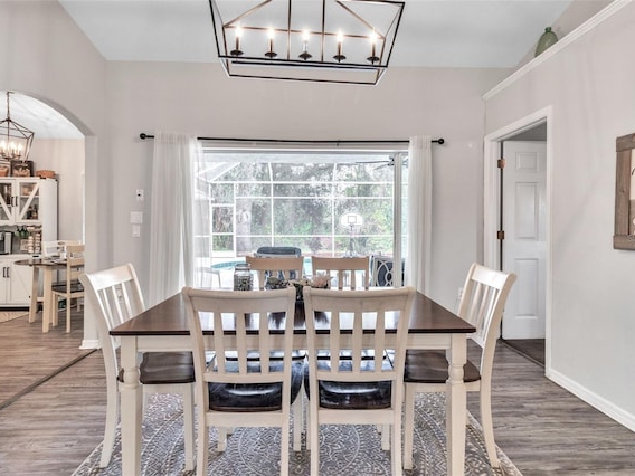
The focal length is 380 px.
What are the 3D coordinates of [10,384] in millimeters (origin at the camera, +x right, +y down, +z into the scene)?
(-2192, 1049, 2698)

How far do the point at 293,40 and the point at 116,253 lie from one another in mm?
2687

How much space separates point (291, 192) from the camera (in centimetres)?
637

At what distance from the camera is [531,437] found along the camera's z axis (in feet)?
6.99

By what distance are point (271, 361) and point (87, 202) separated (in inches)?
102

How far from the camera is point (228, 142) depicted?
12.5 feet

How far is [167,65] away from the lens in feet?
12.4

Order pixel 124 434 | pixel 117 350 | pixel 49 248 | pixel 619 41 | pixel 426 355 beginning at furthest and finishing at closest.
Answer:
pixel 49 248 > pixel 117 350 > pixel 619 41 > pixel 426 355 > pixel 124 434

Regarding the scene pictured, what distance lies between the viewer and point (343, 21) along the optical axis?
3.43m

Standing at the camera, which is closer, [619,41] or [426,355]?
[426,355]

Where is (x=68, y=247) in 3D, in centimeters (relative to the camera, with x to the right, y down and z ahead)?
(-263, 10, 401)

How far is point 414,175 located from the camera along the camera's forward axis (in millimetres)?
3836

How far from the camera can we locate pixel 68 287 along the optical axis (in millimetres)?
4131

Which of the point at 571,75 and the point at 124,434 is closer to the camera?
the point at 124,434

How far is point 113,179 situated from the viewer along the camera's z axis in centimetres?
379

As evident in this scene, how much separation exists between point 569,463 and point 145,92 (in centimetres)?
432

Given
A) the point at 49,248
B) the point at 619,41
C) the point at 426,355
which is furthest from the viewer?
the point at 49,248

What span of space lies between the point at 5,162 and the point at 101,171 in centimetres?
259

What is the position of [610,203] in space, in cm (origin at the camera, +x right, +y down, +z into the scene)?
(184, -21, 245)

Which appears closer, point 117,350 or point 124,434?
point 124,434

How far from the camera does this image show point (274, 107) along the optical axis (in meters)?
3.85

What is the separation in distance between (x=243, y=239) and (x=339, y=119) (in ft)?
9.92

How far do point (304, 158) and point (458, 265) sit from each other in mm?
2295
